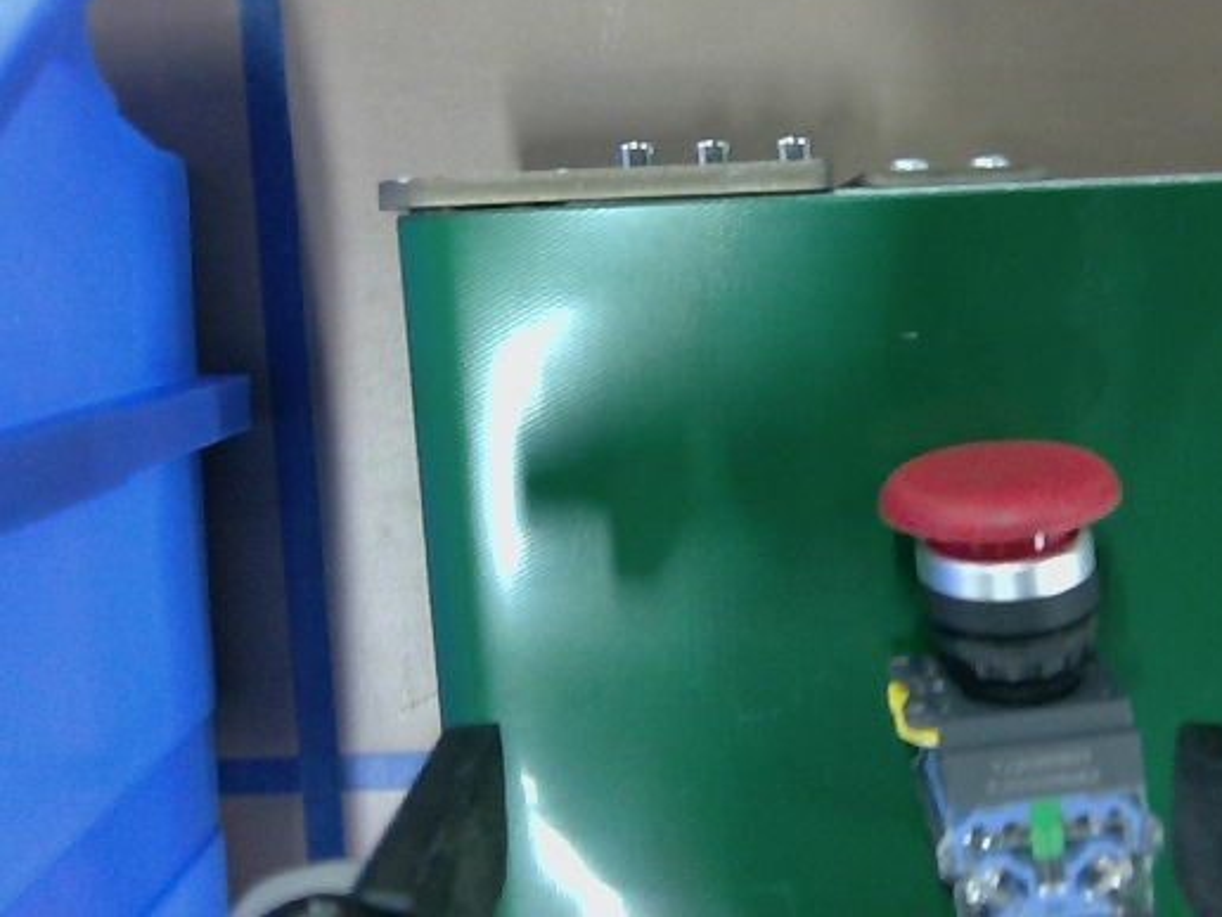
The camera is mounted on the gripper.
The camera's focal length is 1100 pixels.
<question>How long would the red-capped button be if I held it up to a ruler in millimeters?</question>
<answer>It measures roughly 43 mm.</answer>
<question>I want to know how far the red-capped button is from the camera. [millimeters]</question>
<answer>That's 193 mm.</answer>
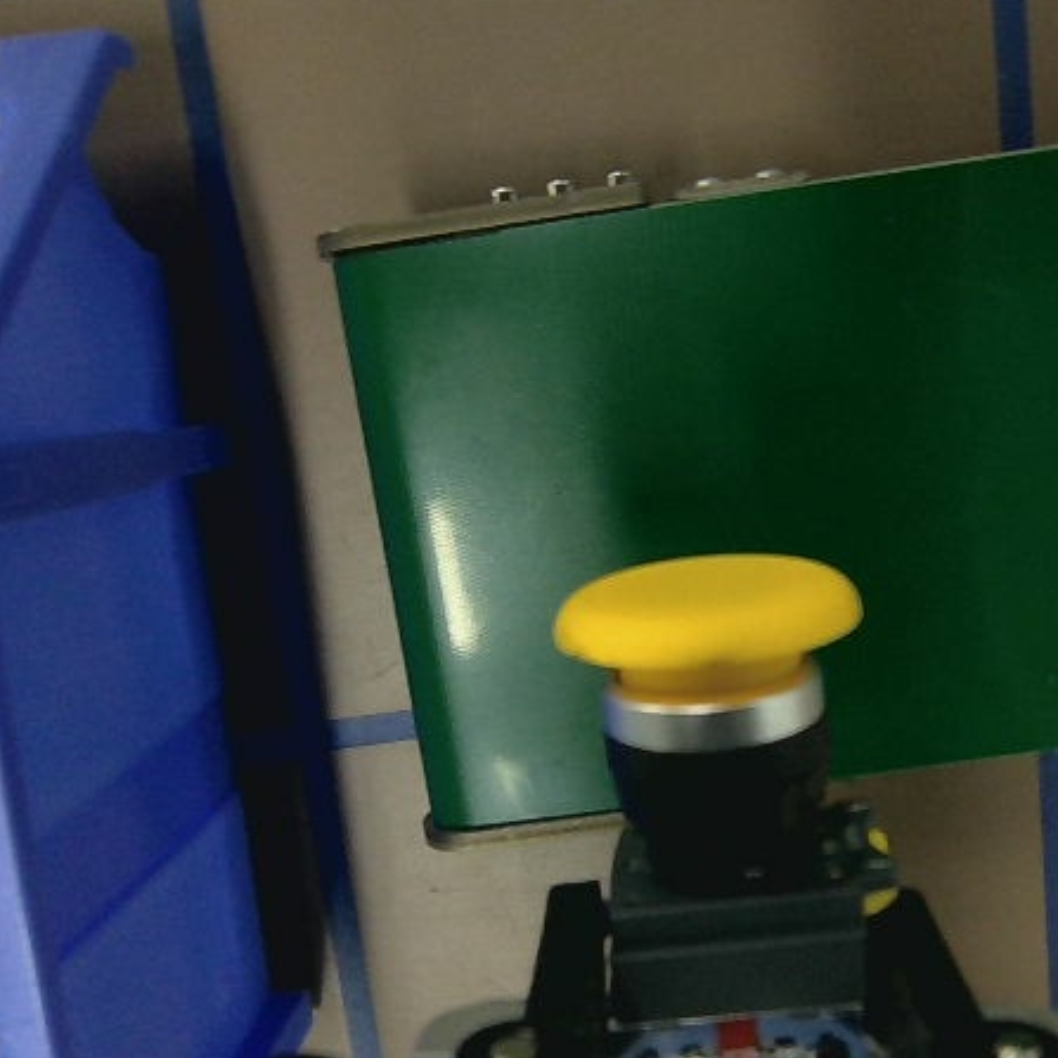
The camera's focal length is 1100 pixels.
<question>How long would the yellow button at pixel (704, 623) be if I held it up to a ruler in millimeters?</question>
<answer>It measures roughly 42 mm.</answer>
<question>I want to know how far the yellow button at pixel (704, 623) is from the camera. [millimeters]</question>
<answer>That's 142 mm.</answer>
